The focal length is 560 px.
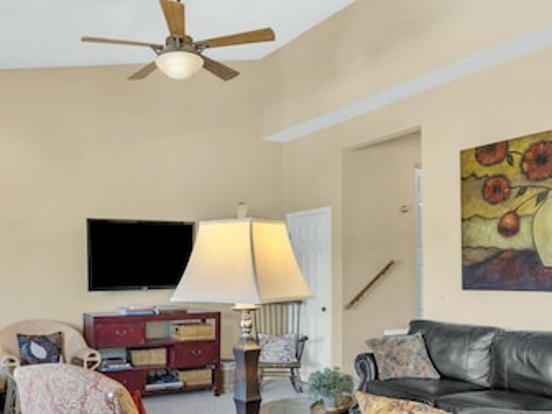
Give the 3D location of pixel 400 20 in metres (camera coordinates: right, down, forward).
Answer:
(1.02, -1.56, 5.22)

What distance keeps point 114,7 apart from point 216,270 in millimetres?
3561

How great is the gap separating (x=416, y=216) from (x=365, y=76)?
1925mm

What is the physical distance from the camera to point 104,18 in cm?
492

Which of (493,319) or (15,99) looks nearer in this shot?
(493,319)

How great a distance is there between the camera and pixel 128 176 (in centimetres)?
610

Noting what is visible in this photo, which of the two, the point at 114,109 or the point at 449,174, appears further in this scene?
the point at 114,109

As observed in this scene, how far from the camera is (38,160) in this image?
5660mm

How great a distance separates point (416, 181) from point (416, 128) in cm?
135

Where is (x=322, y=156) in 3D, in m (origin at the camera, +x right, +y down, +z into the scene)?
(0.49, -0.53, 6.51)

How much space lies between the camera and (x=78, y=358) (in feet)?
16.7

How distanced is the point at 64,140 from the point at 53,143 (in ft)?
0.41

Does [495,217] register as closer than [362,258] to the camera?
Yes

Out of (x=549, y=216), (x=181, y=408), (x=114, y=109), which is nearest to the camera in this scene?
(x=549, y=216)

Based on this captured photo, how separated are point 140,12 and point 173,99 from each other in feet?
5.24

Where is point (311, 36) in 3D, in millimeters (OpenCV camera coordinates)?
(332, -1756, 6289)

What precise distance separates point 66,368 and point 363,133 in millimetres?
4504

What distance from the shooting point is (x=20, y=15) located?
4603 millimetres

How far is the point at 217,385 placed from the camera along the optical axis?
5758mm

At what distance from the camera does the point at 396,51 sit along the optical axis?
5237 mm

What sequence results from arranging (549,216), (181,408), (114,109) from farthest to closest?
1. (114,109)
2. (181,408)
3. (549,216)

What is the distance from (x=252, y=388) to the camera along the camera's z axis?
1.95 meters

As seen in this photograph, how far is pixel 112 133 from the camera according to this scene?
6064 mm
